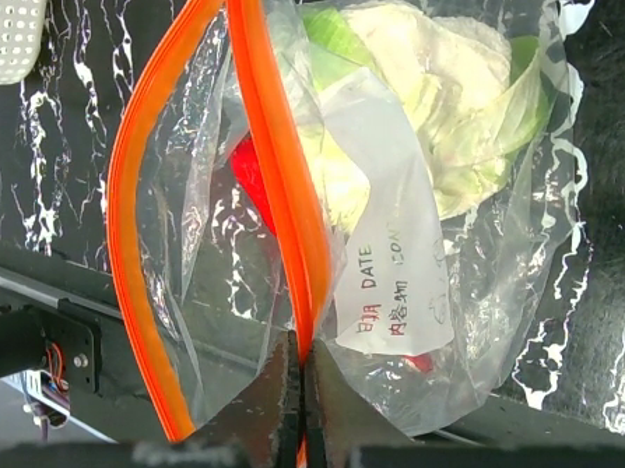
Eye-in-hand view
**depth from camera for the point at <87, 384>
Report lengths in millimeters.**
526 millimeters

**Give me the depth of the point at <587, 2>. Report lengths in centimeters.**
26.5 centimeters

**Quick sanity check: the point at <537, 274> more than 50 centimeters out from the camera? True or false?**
false

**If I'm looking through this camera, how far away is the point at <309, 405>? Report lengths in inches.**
3.8 inches

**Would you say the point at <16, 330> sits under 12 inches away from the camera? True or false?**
false

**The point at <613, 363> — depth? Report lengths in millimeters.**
271 millimeters

